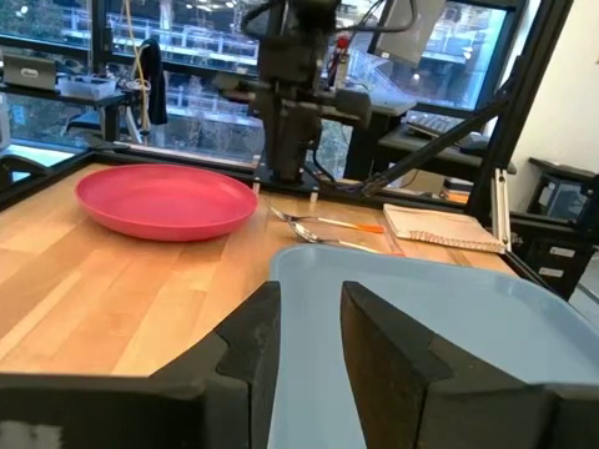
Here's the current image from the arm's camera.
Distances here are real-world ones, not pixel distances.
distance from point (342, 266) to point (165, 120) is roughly 2.8m
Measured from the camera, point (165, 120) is 3.0m away.
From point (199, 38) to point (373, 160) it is 2.4m.
